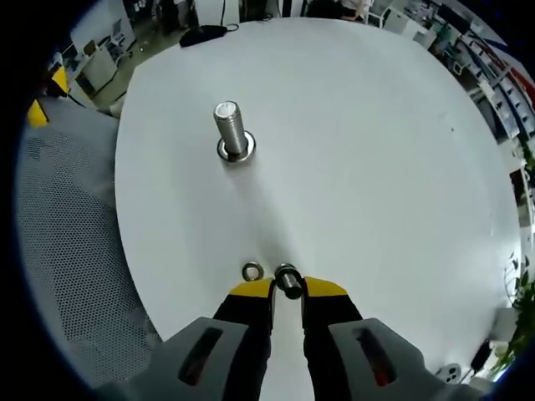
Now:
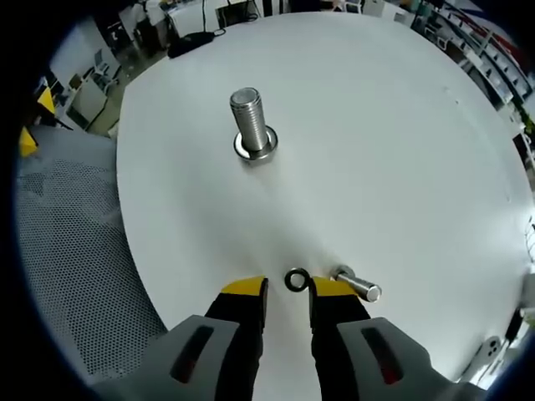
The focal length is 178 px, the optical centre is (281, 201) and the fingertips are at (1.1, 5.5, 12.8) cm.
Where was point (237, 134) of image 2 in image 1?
[221, 139]
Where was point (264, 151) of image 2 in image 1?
[243, 155]
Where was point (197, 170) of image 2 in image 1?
[185, 164]
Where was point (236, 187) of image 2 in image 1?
[215, 184]
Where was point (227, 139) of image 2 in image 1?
[213, 140]
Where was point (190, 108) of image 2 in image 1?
[188, 102]
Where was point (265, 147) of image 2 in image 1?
[244, 151]
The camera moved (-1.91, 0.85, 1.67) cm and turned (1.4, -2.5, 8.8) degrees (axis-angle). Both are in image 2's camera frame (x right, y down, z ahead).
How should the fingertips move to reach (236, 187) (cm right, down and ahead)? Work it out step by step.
Match in image 1: (215, 184)
Lens distortion: too large to triangulate
Depth by eye ≈ 14.4 cm
Right of the camera = (x - centre x) · depth / focal length = (236 - 281) · 14.4 / 178 = -3.6 cm
Down from the camera = (y - centre y) · depth / focal length = (187 - 201) · 14.4 / 178 = -1.1 cm
Offset = (right, down, depth) - fingertips = (-3.6, -1.1, 14.4) - (1.1, 5.5, 12.8) = (-4.7, -6.6, 1.6) cm
Between the fingers? no
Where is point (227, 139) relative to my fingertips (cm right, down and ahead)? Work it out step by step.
Match in image 1: (213, 140)
Lens distortion: too large to triangulate
Depth by eye ≈ 15.7 cm
Right of the camera ≈ -5.1 cm
Down from the camera ≈ -5.9 cm
Offset = (right, down, depth) - fingertips = (-5.1, -5.9, 15.7) - (1.1, 5.5, 12.8) = (-6.2, -11.4, 2.9) cm
Between the fingers? no
